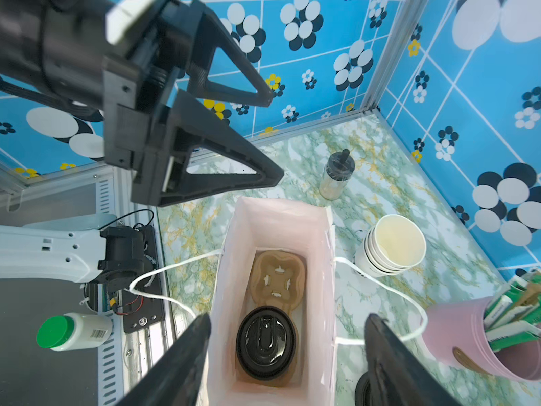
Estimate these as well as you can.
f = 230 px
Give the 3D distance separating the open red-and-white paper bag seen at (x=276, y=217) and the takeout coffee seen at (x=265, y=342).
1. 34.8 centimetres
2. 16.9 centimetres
2.
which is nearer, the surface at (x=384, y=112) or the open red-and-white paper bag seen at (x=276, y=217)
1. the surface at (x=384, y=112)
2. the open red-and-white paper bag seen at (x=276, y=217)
2.
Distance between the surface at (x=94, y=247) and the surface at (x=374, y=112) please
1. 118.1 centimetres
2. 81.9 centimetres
2.
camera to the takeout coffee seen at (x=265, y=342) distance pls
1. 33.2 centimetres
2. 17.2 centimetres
1.
